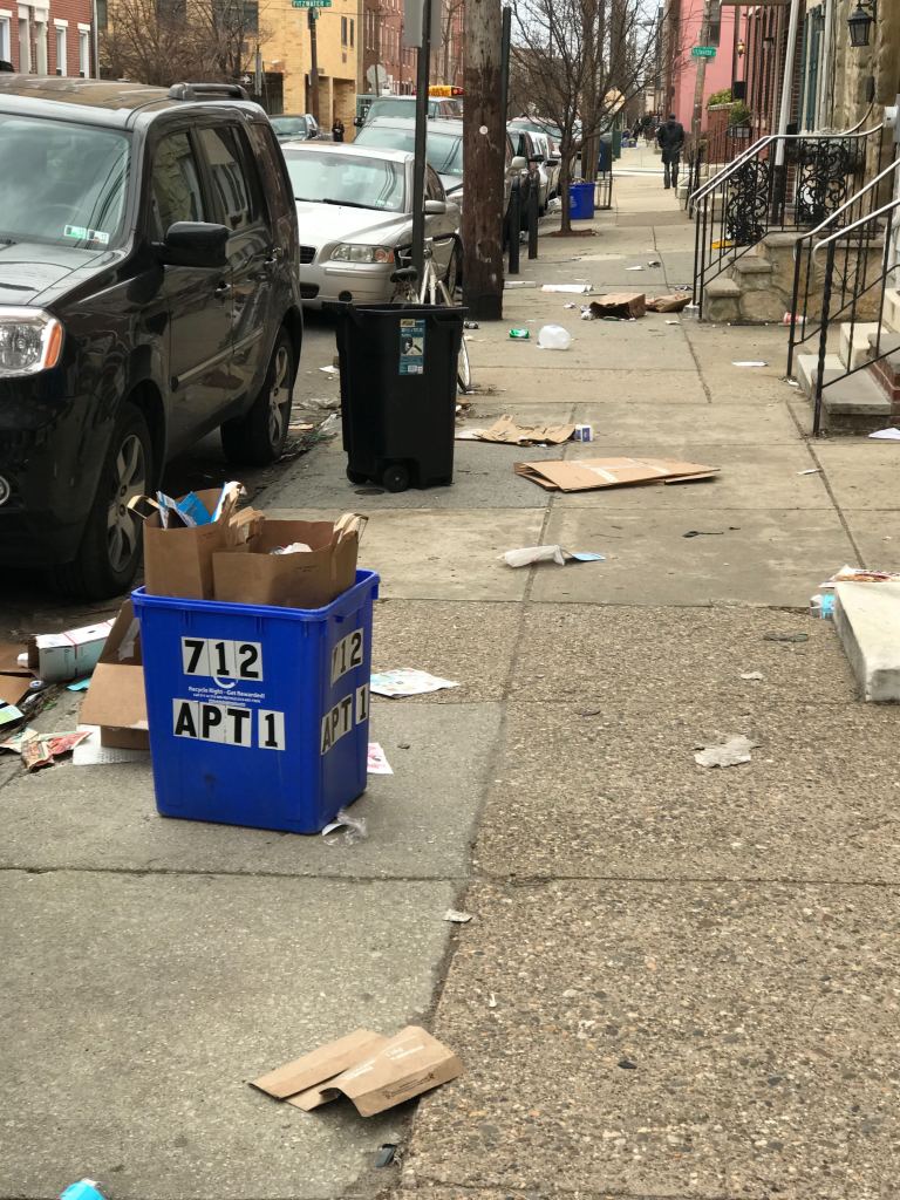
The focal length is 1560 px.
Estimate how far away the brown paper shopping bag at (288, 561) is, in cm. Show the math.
Endpoints: (211, 559), (358, 560)
Physical size ≈ 38.2 cm
Apparent size = √((358 - 211)² + (560 - 559)²) = 147 px
Depth = focal length × physical size / apparent size = 1560 × 38.2 / 147 = 405.4 cm
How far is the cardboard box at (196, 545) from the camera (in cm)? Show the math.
Endpoints: (144, 520), (258, 520)
Physical size ≈ 30.3 cm
Apparent size = 258 - 144 = 114 px
Depth = focal length × physical size / apparent size = 1560 × 30.3 / 114 = 414.6 cm
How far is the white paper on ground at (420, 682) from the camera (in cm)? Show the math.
Endpoints: (370, 691), (458, 682)
Physical size ≈ 30.9 cm
Apparent size = √((458 - 370)² + (691 - 682)²) = 88 px
Depth = focal length × physical size / apparent size = 1560 × 30.9 / 88 = 547.8 cm
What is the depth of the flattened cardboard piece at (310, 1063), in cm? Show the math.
Endpoints: (264, 1093), (381, 1036)
Physical size ≈ 26.0 cm
Apparent size = √((381 - 264)² + (1093 - 1036)²) = 130 px
Depth = focal length × physical size / apparent size = 1560 × 26.0 / 130 = 312.0 cm
